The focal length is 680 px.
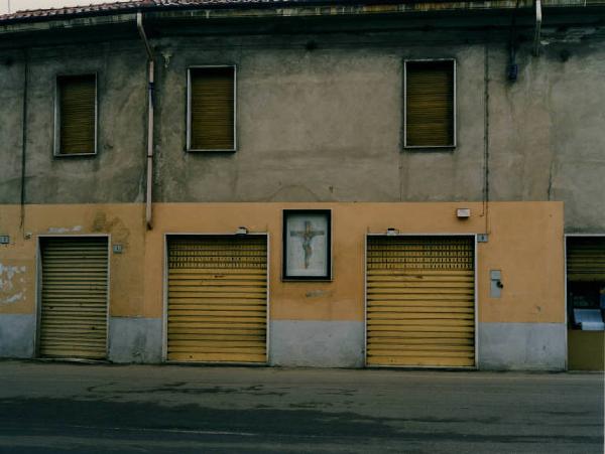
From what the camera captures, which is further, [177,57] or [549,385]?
[177,57]

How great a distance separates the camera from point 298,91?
14.1 m

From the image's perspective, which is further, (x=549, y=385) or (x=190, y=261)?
(x=190, y=261)

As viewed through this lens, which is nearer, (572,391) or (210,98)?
(572,391)

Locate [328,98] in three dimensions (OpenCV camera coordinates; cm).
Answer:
(53, -268, 1408)

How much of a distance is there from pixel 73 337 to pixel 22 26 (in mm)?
6865

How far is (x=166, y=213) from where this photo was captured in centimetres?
1433

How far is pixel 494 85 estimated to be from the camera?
45.0 ft

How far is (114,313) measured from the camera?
14.4 meters

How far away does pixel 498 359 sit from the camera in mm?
13453

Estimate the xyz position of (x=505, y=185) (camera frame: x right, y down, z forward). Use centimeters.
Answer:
(407, -83, 1360)

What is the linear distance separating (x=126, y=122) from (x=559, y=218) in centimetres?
919

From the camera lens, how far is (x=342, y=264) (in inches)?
544

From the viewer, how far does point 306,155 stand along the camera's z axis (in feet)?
46.1

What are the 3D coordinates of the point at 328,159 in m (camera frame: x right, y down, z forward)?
(0.53, -1.39, 13.98)

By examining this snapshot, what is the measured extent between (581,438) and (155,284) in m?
9.04

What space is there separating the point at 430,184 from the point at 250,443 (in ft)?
24.9

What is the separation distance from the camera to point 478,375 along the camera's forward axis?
12.9 m

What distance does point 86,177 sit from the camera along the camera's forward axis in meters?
14.7

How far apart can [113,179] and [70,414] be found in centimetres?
643

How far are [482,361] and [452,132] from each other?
466cm
